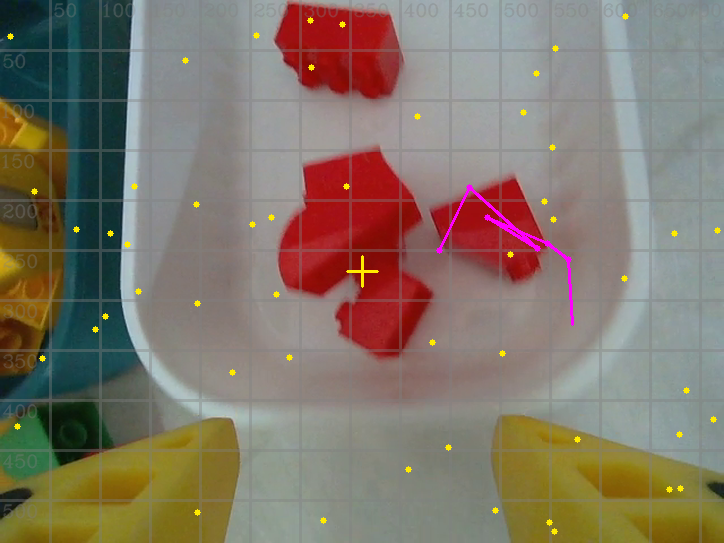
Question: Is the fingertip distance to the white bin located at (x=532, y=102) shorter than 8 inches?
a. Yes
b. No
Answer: a

